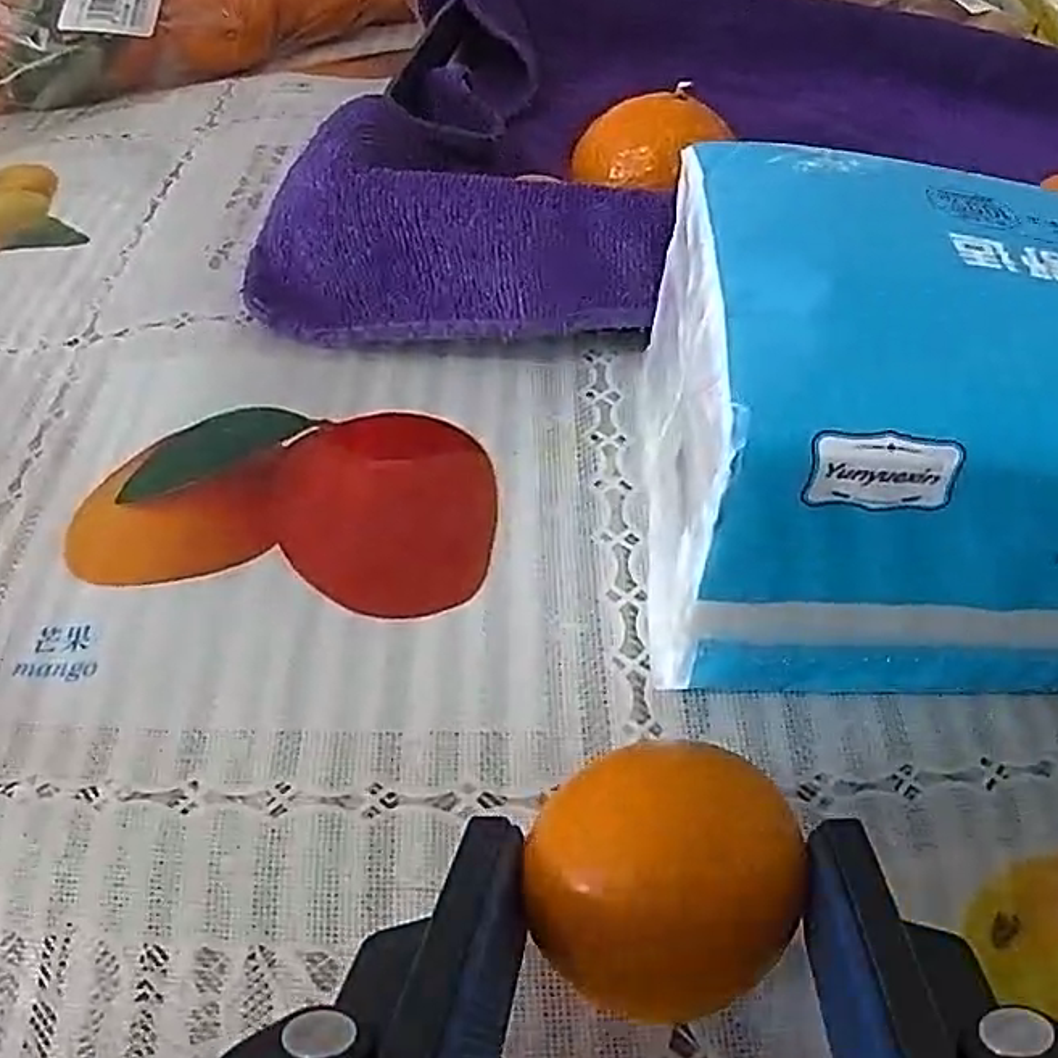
Question: Toward which side of the image, left or right, must the blue tissue pack move to be horizontally centred?
Answer: left

Question: To get to the blue tissue pack, must the purple towel near x=388, y=235 move right or left in the picture?
Answer: right

Question: Please say whether the small red fruit near x=388, y=504 appears left or right of the blue tissue pack in the photo.
Answer: left

